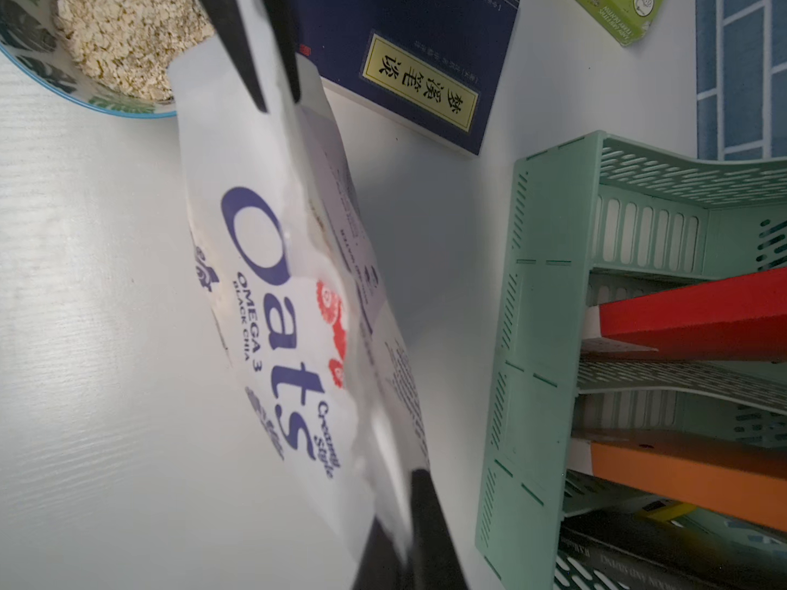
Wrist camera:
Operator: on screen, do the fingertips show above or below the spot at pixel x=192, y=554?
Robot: above
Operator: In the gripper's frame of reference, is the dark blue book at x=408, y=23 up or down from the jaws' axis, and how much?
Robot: up: 12.5 cm
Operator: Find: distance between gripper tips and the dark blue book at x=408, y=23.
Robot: 30.1 cm
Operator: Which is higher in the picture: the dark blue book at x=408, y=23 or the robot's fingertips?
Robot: the dark blue book at x=408, y=23
